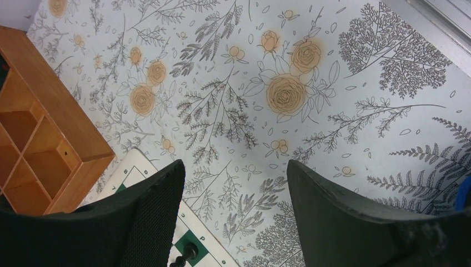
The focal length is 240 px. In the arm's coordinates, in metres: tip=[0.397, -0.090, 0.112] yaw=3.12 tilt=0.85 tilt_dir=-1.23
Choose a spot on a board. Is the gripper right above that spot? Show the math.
Board: pixel (136, 169)
Spot straight below the gripper: (276, 144)
Gap right in the image ≈ -0.189 m
Gap up in the image ≈ -0.042 m
Image right, in the arm's axes = (cos(yaw), sin(yaw)) = (cos(3.12), sin(3.12)) = (-1.000, 0.022)
Image up, in the arm's axes = (-sin(yaw), cos(yaw)) = (-0.022, -1.000)
Move = gap right × image right + gap up × image up = -0.189 × (-1.000, 0.022) + (-0.042) × (-0.022, -1.000) = (0.190, 0.038) m
New position = tip + move = (0.397, -0.090) + (0.190, 0.038) = (0.587, -0.052) m
Distance to move = √(0.190² + 0.038²) = 0.194 m
Lined up (within 0.02 m)? 0.194 ≥ 0.02, so no
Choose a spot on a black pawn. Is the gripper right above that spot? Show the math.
Black pawn: pixel (190, 250)
Spot straight below the gripper: (276, 144)
Gap right in the image ≈ -0.106 m
Gap up in the image ≈ -0.137 m
Image right, in the arm's axes = (cos(yaw), sin(yaw)) = (cos(3.12), sin(3.12)) = (-1.000, 0.022)
Image up, in the arm's axes = (-sin(yaw), cos(yaw)) = (-0.022, -1.000)
Move = gap right × image right + gap up × image up = -0.106 × (-1.000, 0.022) + (-0.137) × (-0.022, -1.000) = (0.109, 0.135) m
New position = tip + move = (0.397, -0.090) + (0.109, 0.135) = (0.506, 0.045) m
Distance to move = √(0.109² + 0.135²) = 0.174 m
Lined up (within 0.02 m)? 0.174 ≥ 0.02, so no
